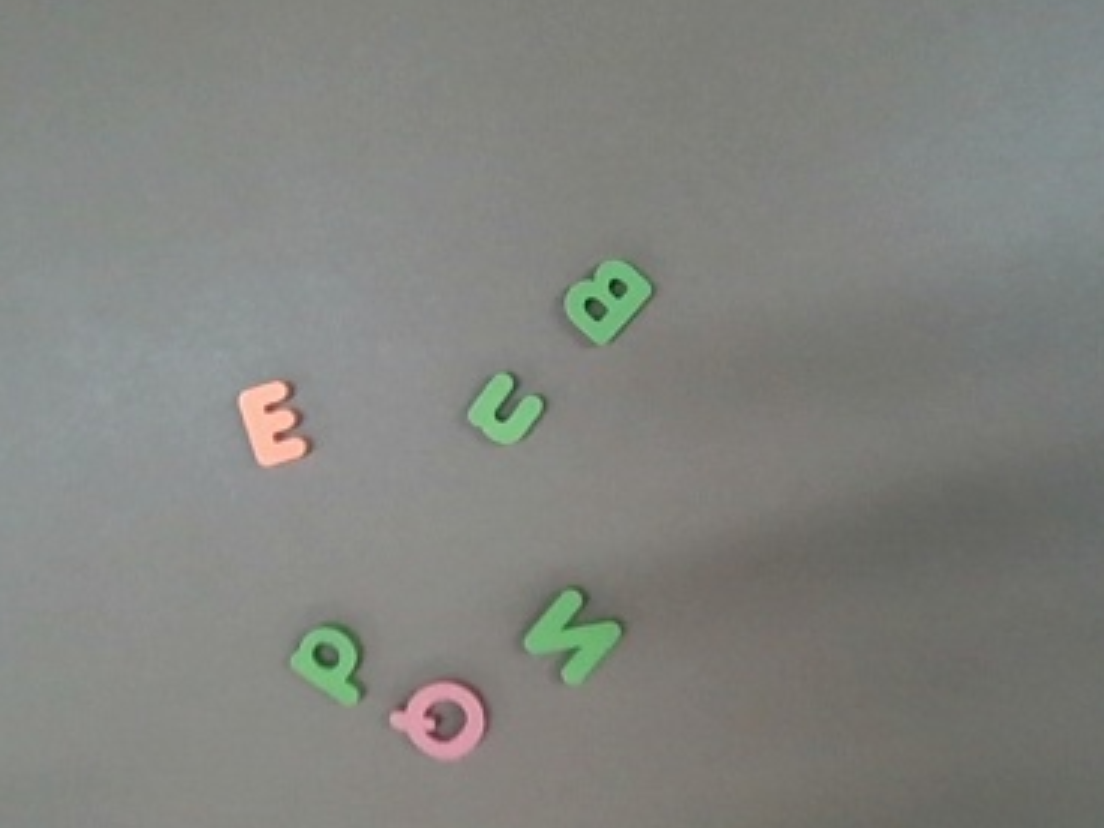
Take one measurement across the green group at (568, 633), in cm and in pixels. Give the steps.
Real span ≈ 3.1 cm
Edges: (544, 613), (602, 661)
Span in the image = √((602 − 544)² + (661 − 613)²) = 75 px
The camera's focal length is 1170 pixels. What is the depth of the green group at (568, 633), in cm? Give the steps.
Depth = focal length × real span ÷ span in the image = 1170 × 3.1 ÷ 75 = 48.4 cm
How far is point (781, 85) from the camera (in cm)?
45.1
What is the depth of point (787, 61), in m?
0.449
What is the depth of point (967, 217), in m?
0.457
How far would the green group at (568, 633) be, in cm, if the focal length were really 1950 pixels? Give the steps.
Depth = focal length × real span ÷ span in the image = 1950 × 3.1 ÷ 75 = 80.6 cm
